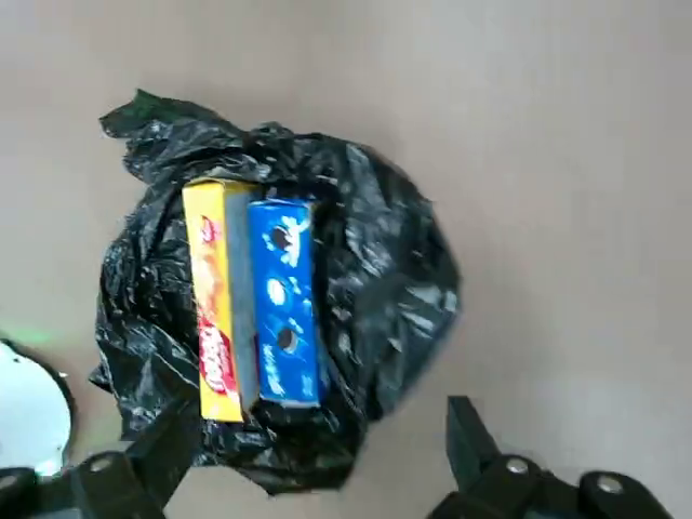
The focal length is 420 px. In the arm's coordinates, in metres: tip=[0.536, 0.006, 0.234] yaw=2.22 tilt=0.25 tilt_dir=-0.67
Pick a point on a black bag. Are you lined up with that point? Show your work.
Black bag: at (385, 281)
Going straight down, the gripper lands at: (387, 303)
Offset right in the image ≈ -0.001 m
Offset up in the image ≈ 0.016 m
Image right, in the arm's axes = (cos(yaw), sin(yaw)) = (cos(2.22), sin(2.22)) = (-0.605, 0.797)
Image up, in the arm's axes = (-sin(yaw), cos(yaw)) = (-0.797, -0.605)
Move = offset right × image right + offset up × image up = -0.001 × (-0.605, 0.797) + 0.016 × (-0.797, -0.605) = (-0.012, -0.010) m
Target = tip + move = (0.536, 0.006) + (-0.012, -0.010) = (0.524, -0.004) m
Distance to move = √((-0.012)² + (-0.010)²) = 0.016 m
Lined up (within 0.02 m)? 0.016 < 0.02, so yes
